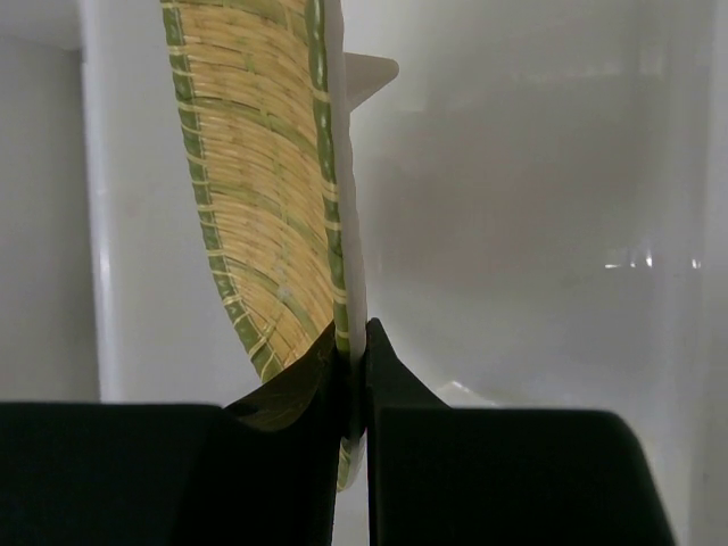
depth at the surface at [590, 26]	7.9 inches
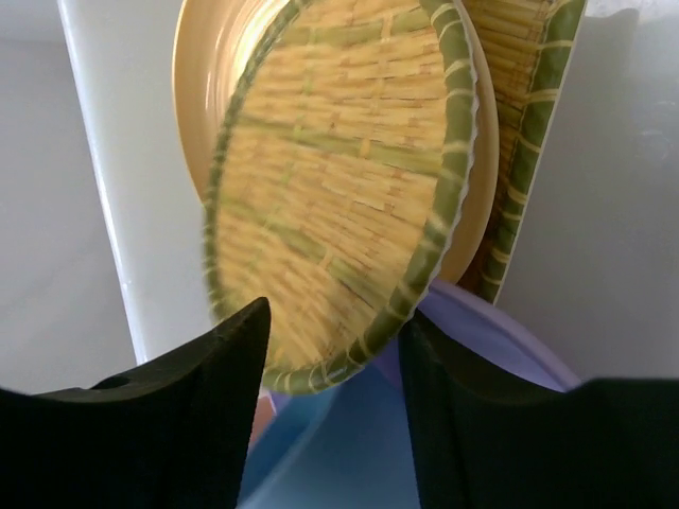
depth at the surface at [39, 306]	24.2 inches
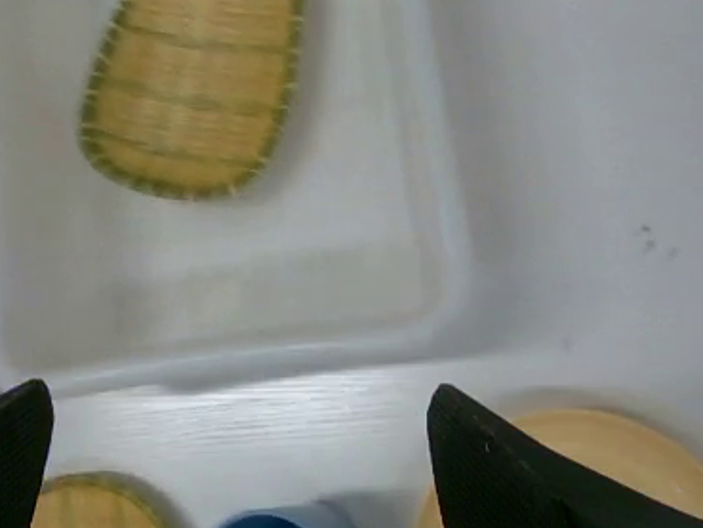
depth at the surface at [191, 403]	21.8 inches
